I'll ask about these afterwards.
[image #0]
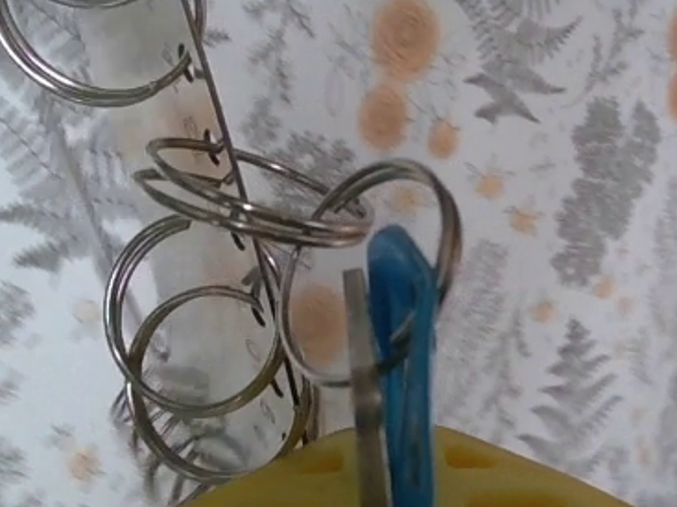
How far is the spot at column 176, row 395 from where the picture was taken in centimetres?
31.7 cm

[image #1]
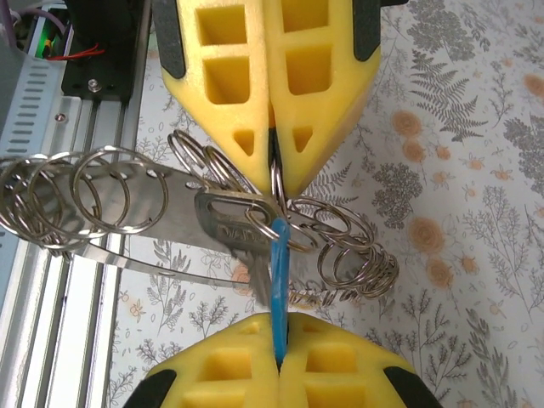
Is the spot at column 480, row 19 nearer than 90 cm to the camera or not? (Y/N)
Y

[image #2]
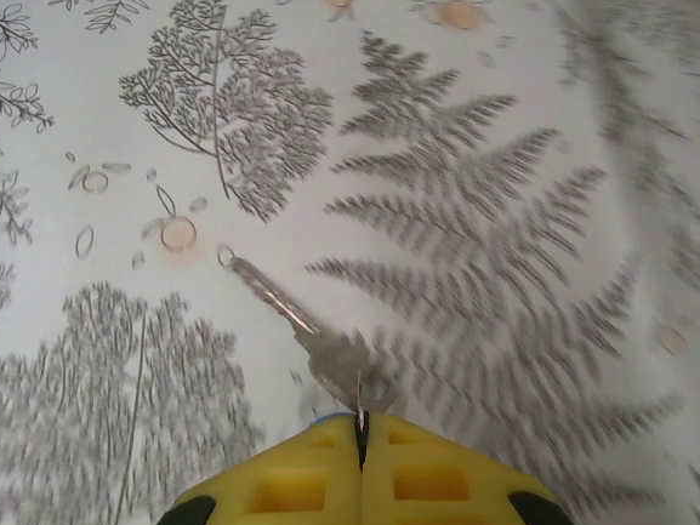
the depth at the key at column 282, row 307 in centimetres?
12.2 cm

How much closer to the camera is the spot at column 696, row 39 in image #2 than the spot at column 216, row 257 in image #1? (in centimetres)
13.5 cm

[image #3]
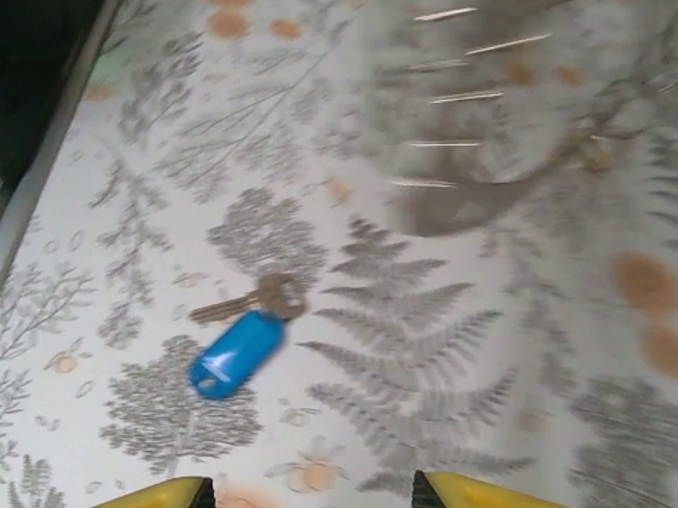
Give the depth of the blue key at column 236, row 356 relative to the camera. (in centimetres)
23.3 cm

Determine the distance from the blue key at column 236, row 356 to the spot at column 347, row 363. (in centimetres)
5.0 cm

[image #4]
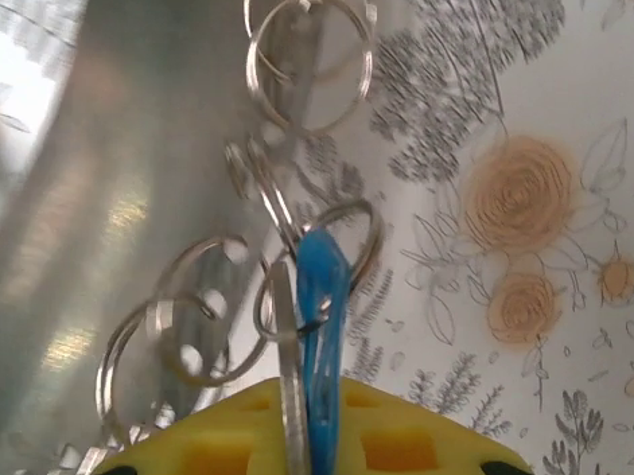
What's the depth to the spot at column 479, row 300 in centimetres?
18.6 cm

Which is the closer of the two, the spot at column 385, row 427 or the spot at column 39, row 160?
The spot at column 385, row 427

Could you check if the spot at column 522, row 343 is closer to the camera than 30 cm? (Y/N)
Y

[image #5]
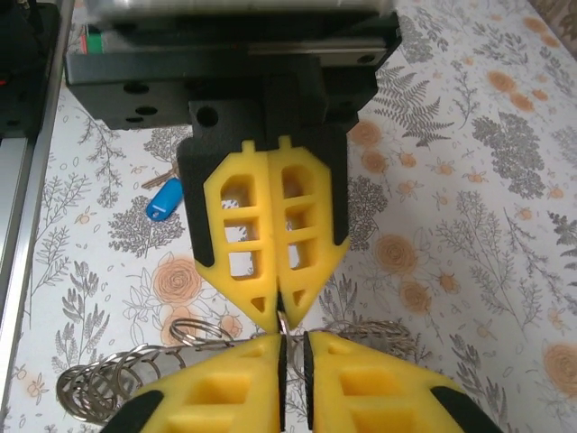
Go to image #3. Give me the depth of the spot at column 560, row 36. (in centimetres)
44.2 cm

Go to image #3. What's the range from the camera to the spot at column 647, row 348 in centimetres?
28.3 cm

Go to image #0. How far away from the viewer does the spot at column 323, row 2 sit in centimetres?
31.4 cm

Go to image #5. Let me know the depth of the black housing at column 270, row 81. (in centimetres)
10.2 cm

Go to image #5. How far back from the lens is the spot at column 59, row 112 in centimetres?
35.3 cm

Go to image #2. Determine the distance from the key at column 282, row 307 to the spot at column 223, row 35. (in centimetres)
8.6 cm

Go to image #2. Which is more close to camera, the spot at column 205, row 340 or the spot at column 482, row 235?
The spot at column 205, row 340

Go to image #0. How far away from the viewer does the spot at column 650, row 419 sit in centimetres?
52.7 cm

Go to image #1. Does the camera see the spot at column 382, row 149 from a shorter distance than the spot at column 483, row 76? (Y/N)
Y

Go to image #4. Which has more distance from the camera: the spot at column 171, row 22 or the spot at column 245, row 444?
The spot at column 171, row 22

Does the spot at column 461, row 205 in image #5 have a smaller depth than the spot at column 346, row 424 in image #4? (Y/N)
N

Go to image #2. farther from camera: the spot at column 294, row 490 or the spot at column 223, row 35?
The spot at column 223, row 35

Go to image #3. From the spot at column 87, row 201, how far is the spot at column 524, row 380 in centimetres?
22.9 cm

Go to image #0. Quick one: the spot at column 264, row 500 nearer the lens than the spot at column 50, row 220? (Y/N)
Y

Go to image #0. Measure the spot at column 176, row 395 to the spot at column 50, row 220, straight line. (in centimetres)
9.3 cm

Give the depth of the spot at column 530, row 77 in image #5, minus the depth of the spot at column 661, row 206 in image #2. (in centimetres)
33.9 cm

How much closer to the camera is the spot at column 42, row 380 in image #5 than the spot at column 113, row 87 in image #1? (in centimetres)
12.4 cm

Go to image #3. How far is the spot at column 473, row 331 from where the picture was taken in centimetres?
27.0 cm

